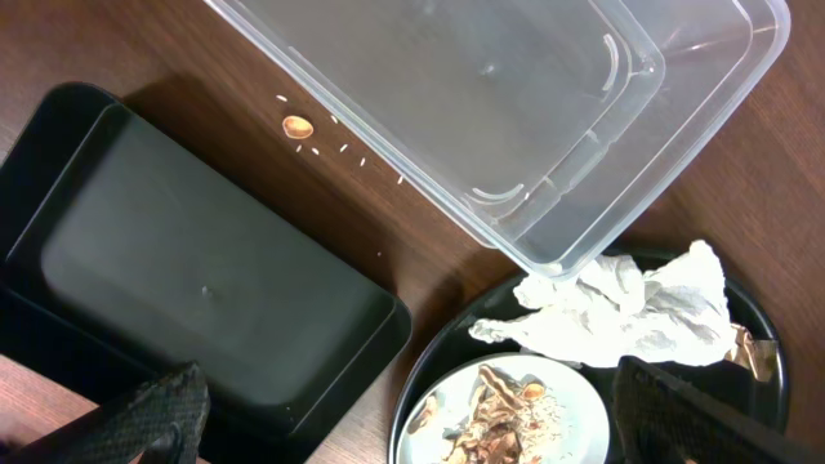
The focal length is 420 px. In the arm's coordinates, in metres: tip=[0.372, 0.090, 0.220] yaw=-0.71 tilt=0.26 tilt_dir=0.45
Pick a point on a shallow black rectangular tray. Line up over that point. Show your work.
Shallow black rectangular tray: at (56, 340)
Going straight down, the gripper lands at: (381, 212)
Offset right in the picture ≈ -0.239 m
Offset up in the picture ≈ -0.090 m
Picture right, in the arm's axes = (cos(yaw), sin(yaw)) = (cos(-0.71), sin(-0.71)) = (0.758, -0.652)
Picture up, in the arm's axes = (-sin(yaw), cos(yaw)) = (0.652, 0.758)
Move = offset right · picture right + offset up · picture up = -0.239 · (0.758, -0.652) + (-0.090) · (0.652, 0.758) = (-0.240, 0.088) m
New position = tip + move = (0.372, 0.090) + (-0.240, 0.088) = (0.132, 0.178) m
Distance to move = √((-0.240)² + 0.088²) = 0.256 m
Lined up already (within 0.02 m)? 0.256 ≥ 0.02, so no
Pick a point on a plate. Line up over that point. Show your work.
Plate: at (583, 431)
Going straight down, the gripper lands at: (381, 212)
Offset right in the picture ≈ 0.174 m
Offset up in the picture ≈ -0.195 m
Picture right, in the arm's axes = (cos(yaw), sin(yaw)) = (cos(-0.71), sin(-0.71)) = (0.758, -0.652)
Picture up, in the arm's axes = (-sin(yaw), cos(yaw)) = (0.652, 0.758)
Move = offset right · picture right + offset up · picture up = 0.174 · (0.758, -0.652) + (-0.195) · (0.652, 0.758) = (0.005, -0.261) m
New position = tip + move = (0.372, 0.090) + (0.005, -0.261) = (0.377, -0.171) m
Distance to move = √(0.005² + (-0.261)²) = 0.261 m
Lined up already (within 0.02 m)? 0.261 ≥ 0.02, so no
